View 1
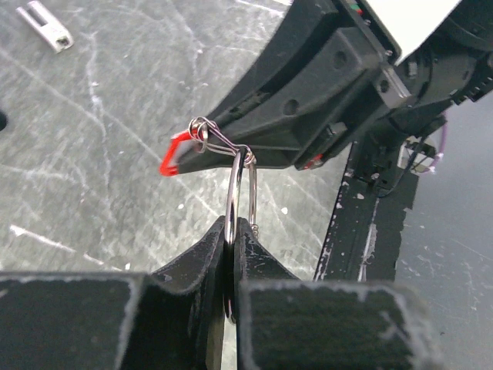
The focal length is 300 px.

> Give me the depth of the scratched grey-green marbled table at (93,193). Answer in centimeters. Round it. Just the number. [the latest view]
45
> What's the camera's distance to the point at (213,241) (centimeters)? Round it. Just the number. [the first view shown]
11
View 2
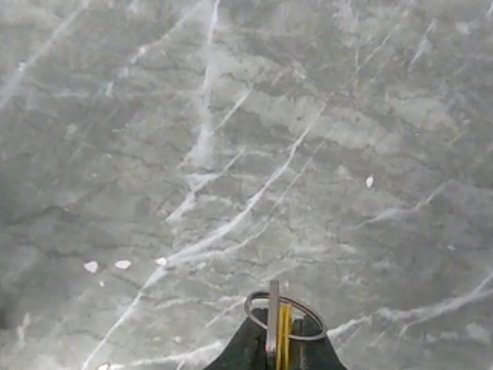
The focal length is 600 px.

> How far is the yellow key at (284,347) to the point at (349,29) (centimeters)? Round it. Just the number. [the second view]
12
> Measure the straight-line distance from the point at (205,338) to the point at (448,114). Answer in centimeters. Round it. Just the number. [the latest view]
11
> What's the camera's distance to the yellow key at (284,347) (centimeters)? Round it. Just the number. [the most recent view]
11
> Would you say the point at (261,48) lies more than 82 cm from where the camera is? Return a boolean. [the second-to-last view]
False
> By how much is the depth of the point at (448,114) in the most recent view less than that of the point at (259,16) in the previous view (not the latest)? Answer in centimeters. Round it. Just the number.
41
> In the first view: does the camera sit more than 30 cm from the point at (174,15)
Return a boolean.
True
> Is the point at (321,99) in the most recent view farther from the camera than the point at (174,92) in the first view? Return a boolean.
False
